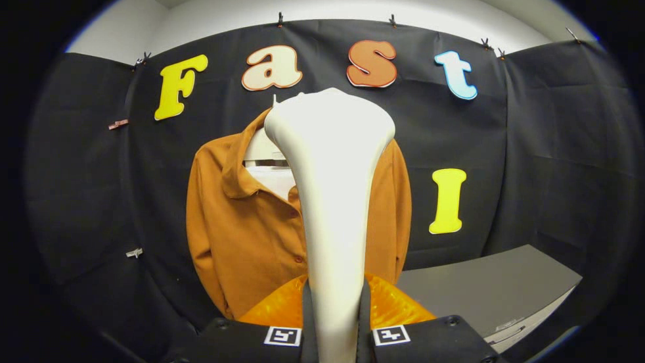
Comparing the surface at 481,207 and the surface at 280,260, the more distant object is the surface at 481,207.
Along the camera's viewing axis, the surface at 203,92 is 694 millimeters out.
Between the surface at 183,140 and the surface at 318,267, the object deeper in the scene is the surface at 183,140.
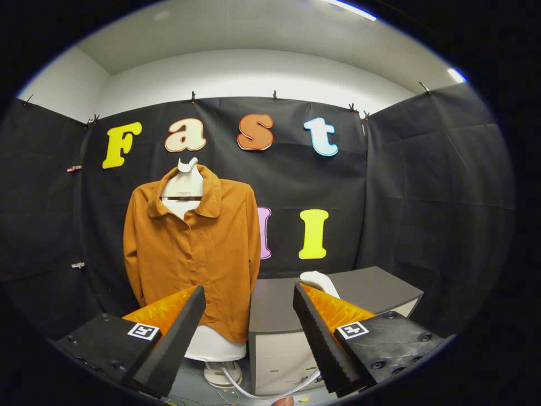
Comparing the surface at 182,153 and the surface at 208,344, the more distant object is the surface at 182,153.
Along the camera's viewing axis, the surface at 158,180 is 817 millimeters out.
